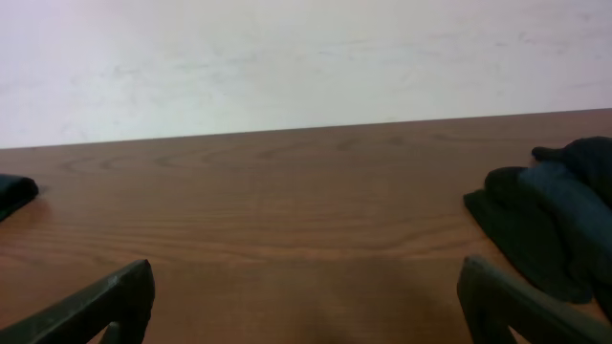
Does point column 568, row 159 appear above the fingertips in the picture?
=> yep
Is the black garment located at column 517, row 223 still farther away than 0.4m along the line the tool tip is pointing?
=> nope
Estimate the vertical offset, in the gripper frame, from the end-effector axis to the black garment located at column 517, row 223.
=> 0.108m down
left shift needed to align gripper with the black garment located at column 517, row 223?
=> nope
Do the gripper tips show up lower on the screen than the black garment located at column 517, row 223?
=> yep
